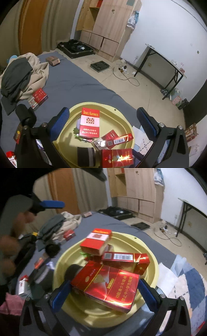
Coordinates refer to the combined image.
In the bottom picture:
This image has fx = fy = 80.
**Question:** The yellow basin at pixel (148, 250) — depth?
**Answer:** ~173 millimetres

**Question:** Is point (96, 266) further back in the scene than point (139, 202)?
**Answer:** no

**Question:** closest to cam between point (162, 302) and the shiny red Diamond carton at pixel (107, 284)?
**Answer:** point (162, 302)

